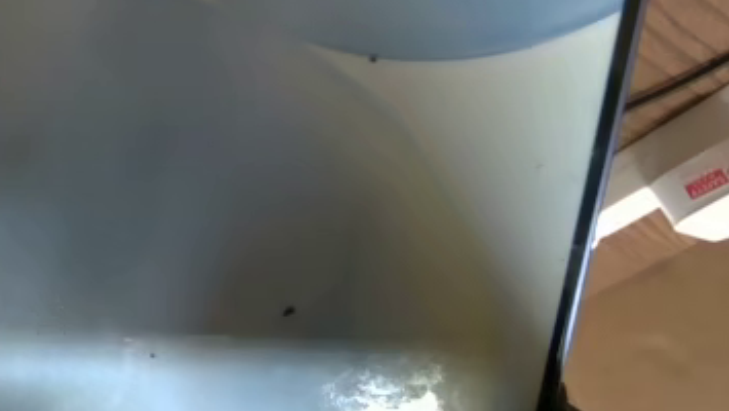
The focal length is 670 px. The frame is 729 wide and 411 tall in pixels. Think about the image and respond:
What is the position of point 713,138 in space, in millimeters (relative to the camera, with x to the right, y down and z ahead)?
(167, -32, 347)

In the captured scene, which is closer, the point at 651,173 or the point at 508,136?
the point at 508,136

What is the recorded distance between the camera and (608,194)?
38.3 cm

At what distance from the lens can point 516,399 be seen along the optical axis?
3.40 inches

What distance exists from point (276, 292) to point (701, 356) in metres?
0.743

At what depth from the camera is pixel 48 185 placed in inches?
2.80

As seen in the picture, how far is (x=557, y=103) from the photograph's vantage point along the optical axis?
0.239ft

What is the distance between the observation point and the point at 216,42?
0.068m

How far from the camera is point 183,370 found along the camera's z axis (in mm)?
81

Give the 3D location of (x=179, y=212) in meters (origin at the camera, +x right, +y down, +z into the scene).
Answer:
(-0.021, 0.001, 0.074)

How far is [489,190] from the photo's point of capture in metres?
0.076

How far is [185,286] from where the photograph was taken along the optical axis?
3.04 inches

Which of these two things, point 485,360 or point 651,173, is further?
point 651,173

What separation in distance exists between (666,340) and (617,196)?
0.431 meters

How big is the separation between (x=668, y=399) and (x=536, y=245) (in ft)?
2.435

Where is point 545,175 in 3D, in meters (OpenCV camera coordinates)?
(0.019, -0.003, 0.076)

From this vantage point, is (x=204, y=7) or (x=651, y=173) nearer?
(x=204, y=7)

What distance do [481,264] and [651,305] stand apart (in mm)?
744

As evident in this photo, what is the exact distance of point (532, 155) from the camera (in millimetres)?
75
